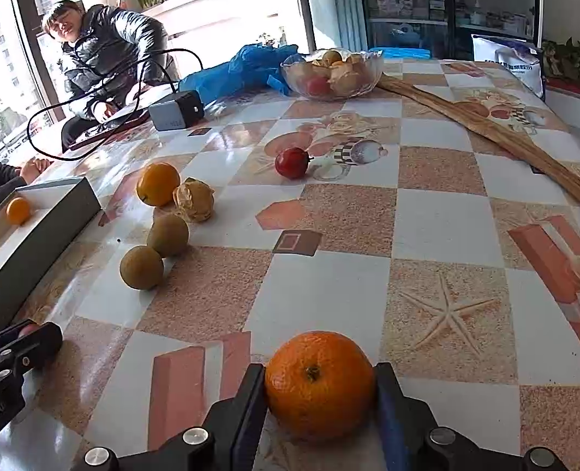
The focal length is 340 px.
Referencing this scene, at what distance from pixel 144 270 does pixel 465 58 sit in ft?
6.07

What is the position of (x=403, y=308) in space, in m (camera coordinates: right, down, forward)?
(0.052, 0.033, 0.145)

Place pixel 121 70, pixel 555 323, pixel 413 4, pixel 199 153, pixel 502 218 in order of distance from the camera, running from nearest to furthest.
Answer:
pixel 555 323 → pixel 502 218 → pixel 199 153 → pixel 121 70 → pixel 413 4

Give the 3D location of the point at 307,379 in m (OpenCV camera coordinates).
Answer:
(0.005, 0.043, 0.095)

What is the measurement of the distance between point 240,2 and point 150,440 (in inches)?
69.53

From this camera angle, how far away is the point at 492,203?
189 mm

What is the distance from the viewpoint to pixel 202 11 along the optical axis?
1.46 m

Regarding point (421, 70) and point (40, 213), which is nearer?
point (40, 213)

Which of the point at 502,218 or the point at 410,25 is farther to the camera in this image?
the point at 410,25

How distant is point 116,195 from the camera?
29.8 centimetres

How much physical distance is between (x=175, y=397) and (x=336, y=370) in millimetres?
80

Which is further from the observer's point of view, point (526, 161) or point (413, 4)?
point (413, 4)

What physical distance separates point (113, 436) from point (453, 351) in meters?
0.16

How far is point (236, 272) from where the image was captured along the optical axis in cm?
18.4

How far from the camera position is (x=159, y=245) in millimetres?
193

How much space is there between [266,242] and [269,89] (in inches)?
13.55

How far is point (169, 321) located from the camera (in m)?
0.17

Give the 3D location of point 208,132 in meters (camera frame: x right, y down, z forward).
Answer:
(-0.094, -0.119, 0.366)

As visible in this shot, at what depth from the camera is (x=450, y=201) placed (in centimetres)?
19.7

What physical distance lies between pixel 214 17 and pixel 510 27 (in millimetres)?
1513

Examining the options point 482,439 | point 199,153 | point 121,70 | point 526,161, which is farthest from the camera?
point 121,70

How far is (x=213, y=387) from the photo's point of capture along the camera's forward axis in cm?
13.2

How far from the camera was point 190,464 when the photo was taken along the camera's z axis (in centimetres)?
6.0
